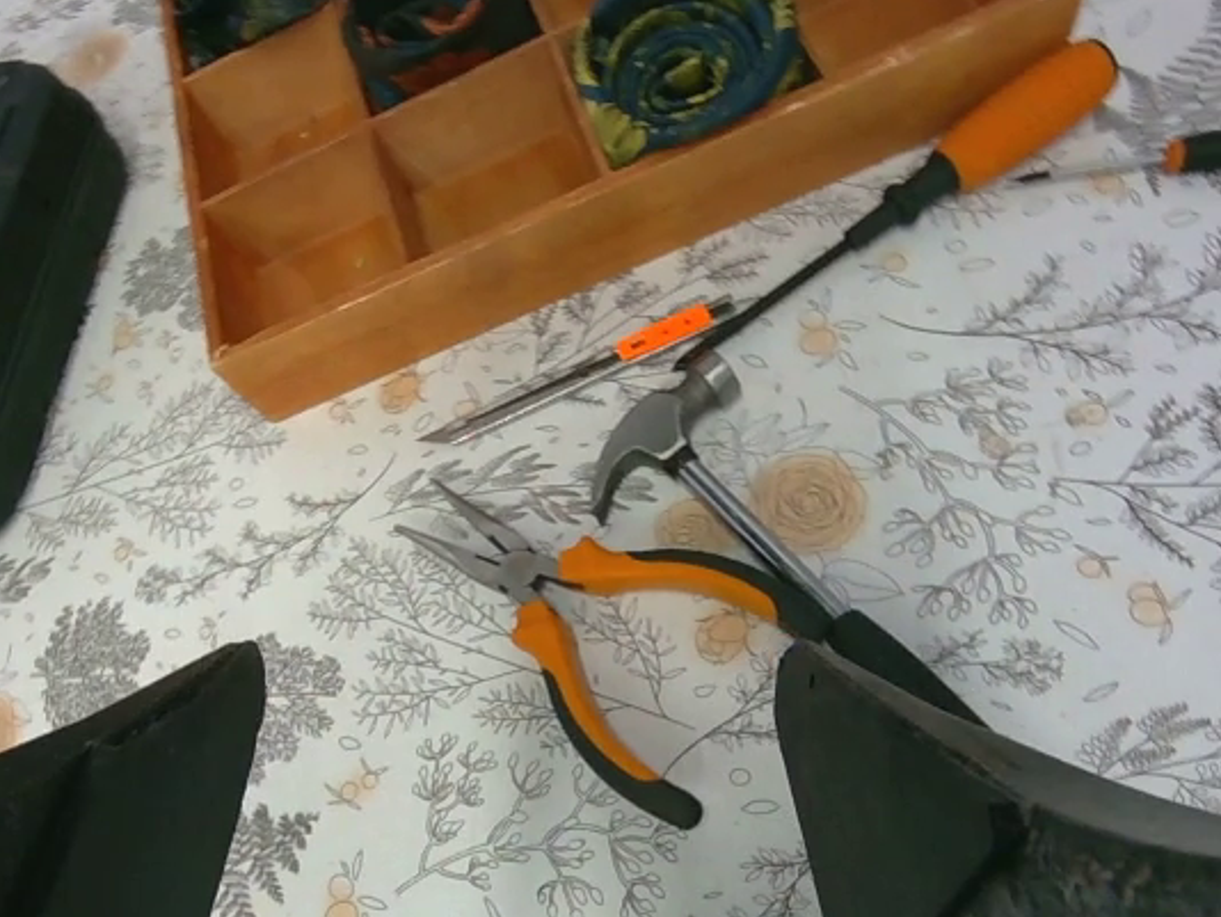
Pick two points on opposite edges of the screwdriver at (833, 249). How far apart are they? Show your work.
True span: about 18.2 cm
Opposite edges: (676, 360), (1110, 55)
Apparent span = sqrt((1110 - 676)^2 + (360 - 55)^2) = 530 px
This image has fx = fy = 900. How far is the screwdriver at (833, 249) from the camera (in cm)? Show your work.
Depth = focal length * true span / apparent span = 900 * 18.2 / 530 = 30.9 cm
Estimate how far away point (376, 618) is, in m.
0.349
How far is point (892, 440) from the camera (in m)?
0.313
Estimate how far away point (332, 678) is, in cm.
34.6
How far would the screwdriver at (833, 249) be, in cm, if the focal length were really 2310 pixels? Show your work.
Depth = focal length * true span / apparent span = 2310 * 18.2 / 530 = 79.3 cm
